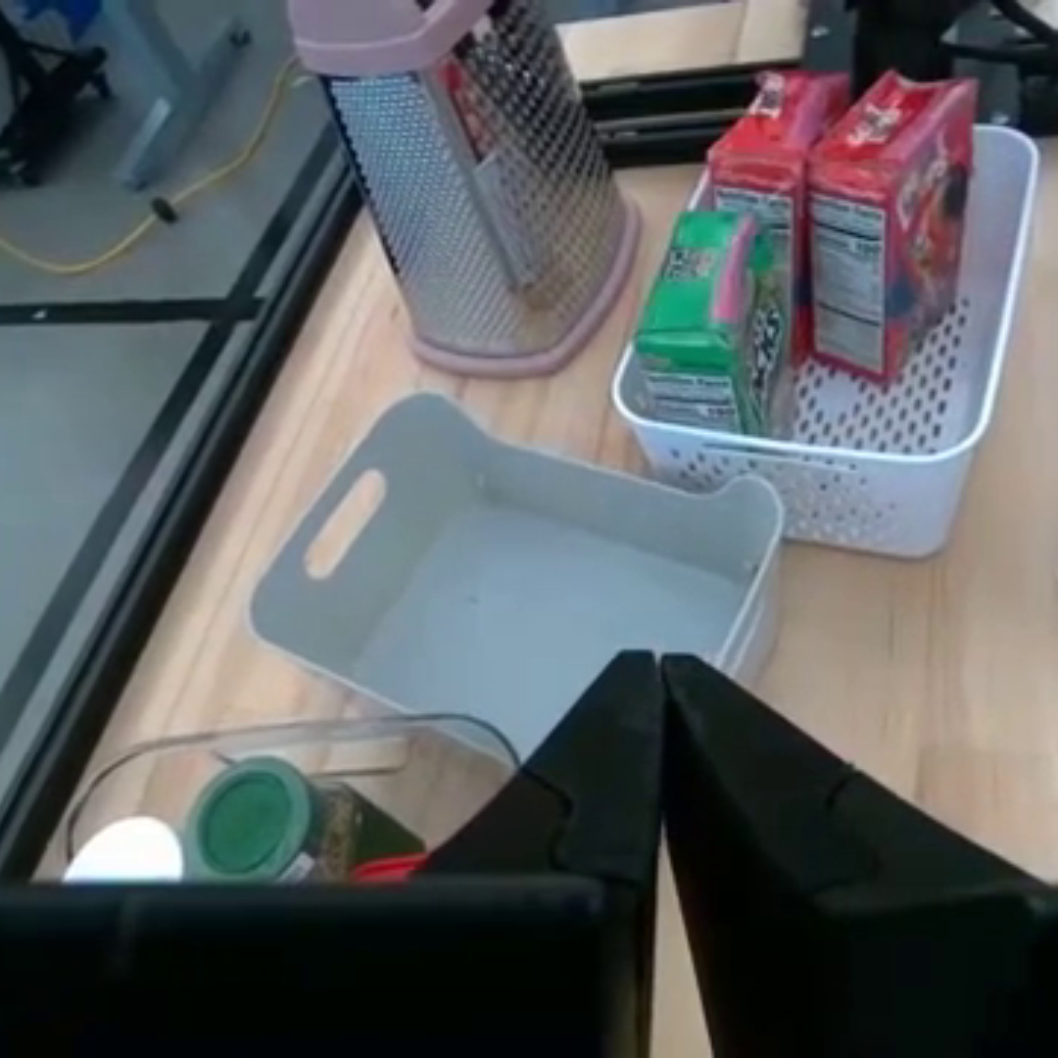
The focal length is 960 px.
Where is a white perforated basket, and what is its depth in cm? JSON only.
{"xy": [871, 465], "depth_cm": 35.7}
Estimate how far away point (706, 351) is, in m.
0.351
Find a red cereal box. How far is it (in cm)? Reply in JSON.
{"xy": [891, 163], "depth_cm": 38.0}
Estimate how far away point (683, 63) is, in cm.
66.6
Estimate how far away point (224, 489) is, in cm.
55.3
